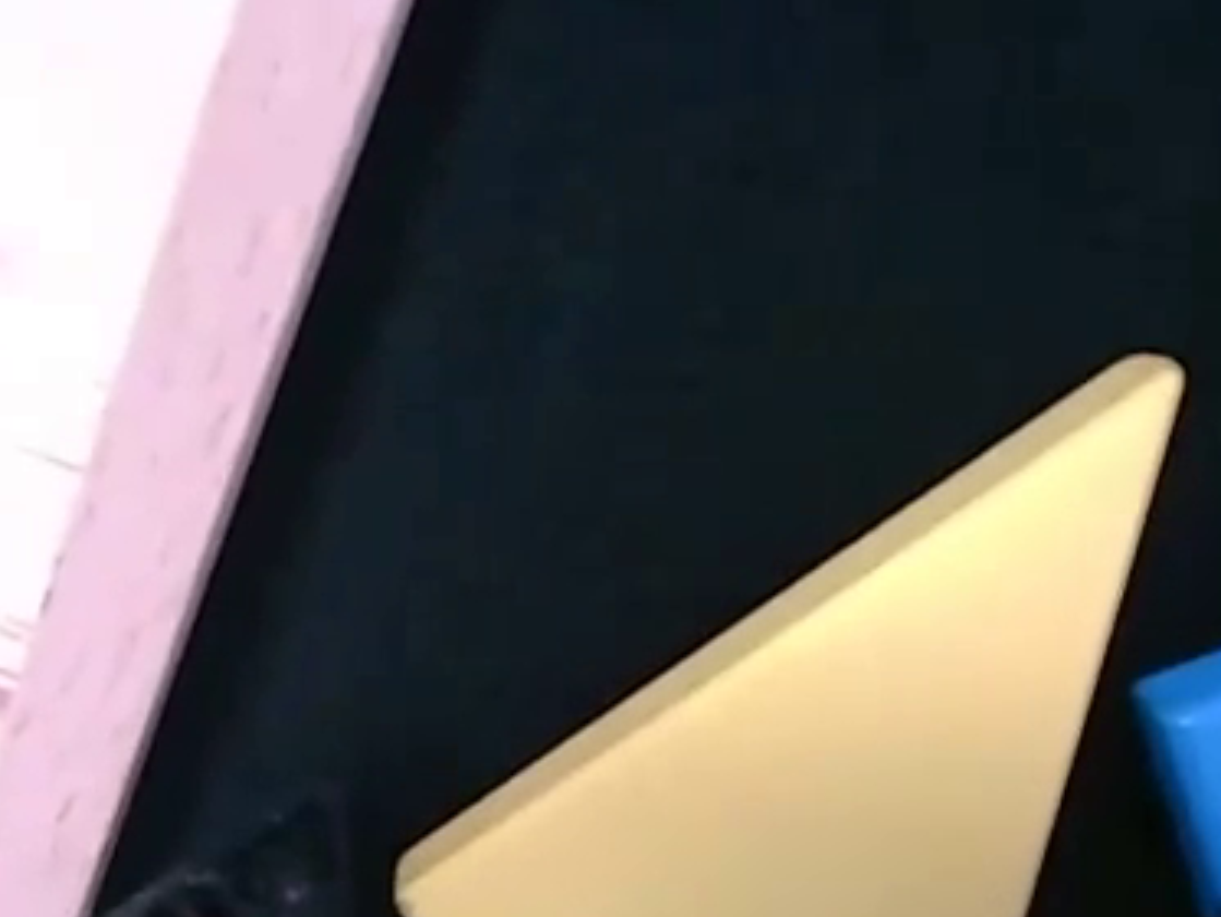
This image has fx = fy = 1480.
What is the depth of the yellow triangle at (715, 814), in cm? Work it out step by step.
True size: about 4.1 cm
Opposite edges: (538, 762), (1025, 906)
Size in the image = sqrt((1025 - 538)^2 + (906 - 762)^2) = 508 px
Distance = focal length * true size / size in the image = 1480 * 4.1 / 508 = 11.9 cm
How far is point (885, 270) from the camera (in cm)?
10.8
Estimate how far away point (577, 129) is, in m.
0.105
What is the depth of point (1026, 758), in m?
0.116
